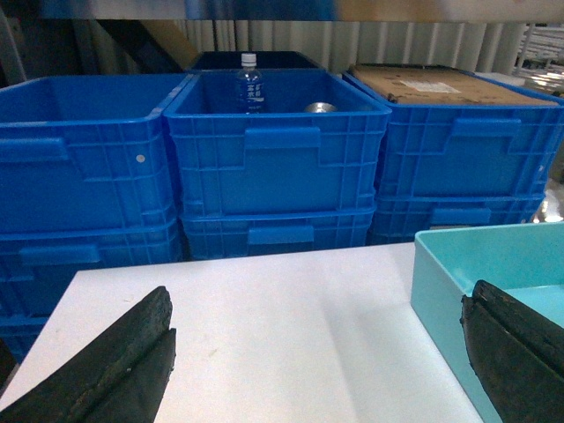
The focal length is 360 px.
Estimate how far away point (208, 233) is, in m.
0.559
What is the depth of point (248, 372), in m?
0.372
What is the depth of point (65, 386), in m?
0.064
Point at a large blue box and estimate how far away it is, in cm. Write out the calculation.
Position in the image: (275, 233)
Edges: (189, 239), (366, 229)
Apparent size = √((366 - 189)² + (239 - 229)²) = 177 px
Real size ≈ 29.0 cm
Depth = focal length × real size / apparent size = 360 × 29.0 / 177 = 59.0 cm
